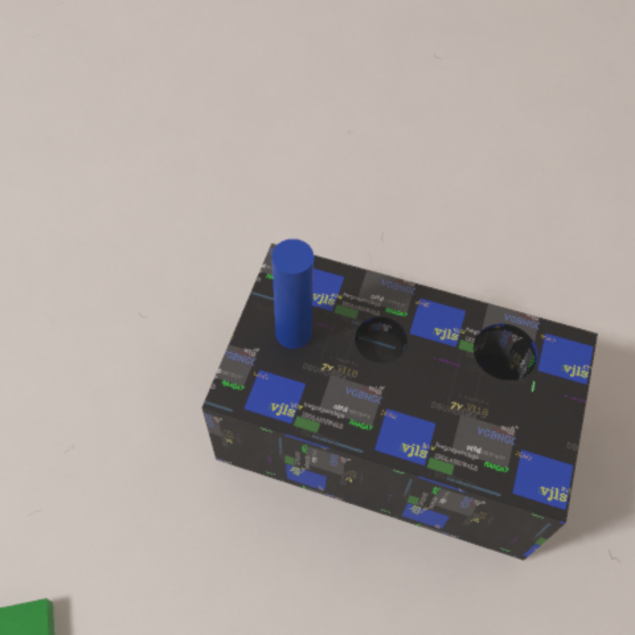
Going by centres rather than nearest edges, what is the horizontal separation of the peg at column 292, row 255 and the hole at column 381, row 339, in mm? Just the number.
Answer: 36
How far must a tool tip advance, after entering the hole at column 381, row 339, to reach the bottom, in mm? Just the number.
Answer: 12
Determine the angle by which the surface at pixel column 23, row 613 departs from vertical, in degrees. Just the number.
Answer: 90
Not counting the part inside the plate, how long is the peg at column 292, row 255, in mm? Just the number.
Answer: 56
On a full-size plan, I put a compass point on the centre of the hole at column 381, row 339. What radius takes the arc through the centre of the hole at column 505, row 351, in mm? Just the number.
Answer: 50
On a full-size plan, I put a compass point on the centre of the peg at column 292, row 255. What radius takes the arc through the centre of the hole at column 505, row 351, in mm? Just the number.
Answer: 86
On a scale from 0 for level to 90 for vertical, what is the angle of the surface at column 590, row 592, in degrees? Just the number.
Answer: 0
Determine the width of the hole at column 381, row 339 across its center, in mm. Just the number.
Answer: 21
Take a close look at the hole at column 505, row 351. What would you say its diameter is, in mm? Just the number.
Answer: 26
